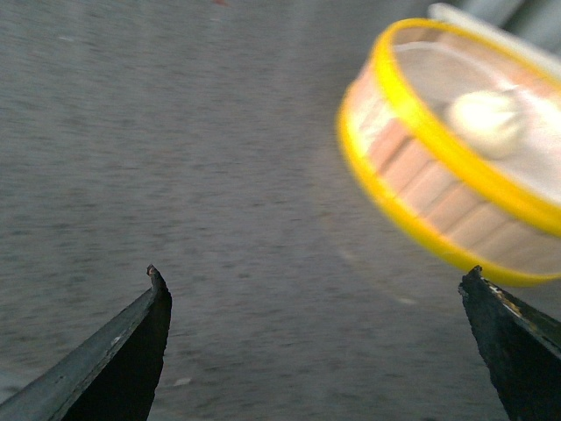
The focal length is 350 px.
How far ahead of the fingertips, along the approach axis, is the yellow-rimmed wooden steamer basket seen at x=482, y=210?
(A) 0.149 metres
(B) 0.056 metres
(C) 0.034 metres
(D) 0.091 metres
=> D
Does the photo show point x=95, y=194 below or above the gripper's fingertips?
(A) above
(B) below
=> A
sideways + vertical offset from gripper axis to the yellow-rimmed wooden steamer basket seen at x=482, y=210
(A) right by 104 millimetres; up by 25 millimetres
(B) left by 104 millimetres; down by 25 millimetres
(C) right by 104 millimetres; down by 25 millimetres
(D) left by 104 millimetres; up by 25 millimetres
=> C
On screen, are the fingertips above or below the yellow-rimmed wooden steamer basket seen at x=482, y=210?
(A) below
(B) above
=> A
